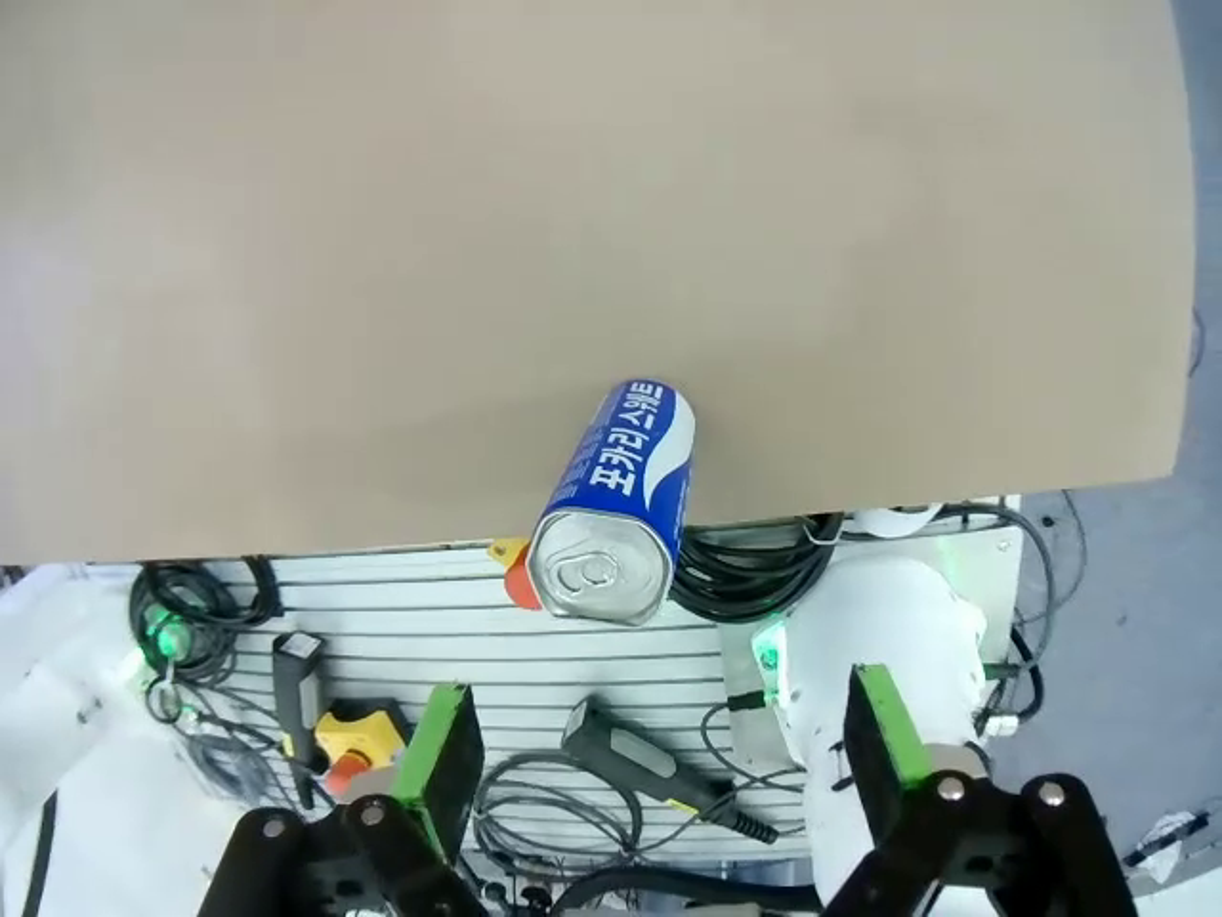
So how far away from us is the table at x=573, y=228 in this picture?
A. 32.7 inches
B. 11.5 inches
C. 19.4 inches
B. 11.5 inches
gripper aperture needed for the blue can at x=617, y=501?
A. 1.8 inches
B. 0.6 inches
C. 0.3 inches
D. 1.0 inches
A. 1.8 inches
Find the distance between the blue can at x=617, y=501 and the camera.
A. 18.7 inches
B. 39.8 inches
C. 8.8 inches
C. 8.8 inches
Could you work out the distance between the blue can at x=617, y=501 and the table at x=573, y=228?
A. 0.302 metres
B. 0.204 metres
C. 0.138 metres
C. 0.138 metres
